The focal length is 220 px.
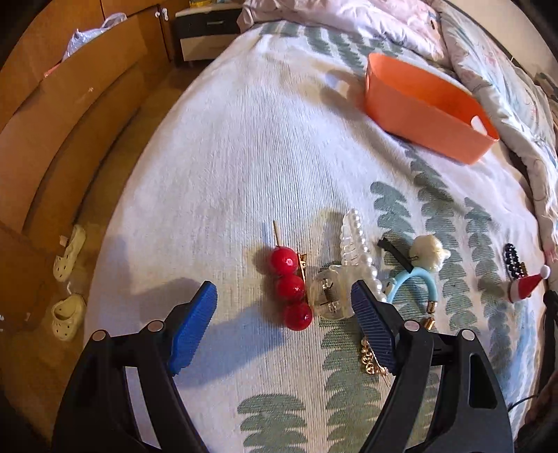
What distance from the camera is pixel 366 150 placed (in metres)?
0.204

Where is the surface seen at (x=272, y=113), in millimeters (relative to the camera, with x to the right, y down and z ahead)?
(-8, -121, 205)

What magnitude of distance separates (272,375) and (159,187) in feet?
0.586

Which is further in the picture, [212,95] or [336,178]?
[212,95]

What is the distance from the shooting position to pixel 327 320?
0.450ft

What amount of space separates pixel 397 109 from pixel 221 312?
256 mm

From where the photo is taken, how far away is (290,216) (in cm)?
16.0

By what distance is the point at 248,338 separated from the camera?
0.124 metres

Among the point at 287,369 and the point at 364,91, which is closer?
the point at 287,369

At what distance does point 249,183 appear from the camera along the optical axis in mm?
167

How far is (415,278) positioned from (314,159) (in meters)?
0.138

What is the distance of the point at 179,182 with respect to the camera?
172 mm

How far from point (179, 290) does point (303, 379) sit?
0.342 feet

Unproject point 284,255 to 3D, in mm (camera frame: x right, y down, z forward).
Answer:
(3, 17, 130)

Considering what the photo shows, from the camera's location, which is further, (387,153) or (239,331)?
(387,153)

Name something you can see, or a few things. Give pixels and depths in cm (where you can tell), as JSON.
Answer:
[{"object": "light blue elastic bracelet", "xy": [418, 282]}, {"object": "bed", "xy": [264, 146], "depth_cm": 18.4}, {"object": "short gold chain", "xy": [369, 359]}, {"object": "cream fluffy hair tie", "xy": [429, 252]}]

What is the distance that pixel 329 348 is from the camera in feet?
0.425

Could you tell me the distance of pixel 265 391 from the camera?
0.111 metres
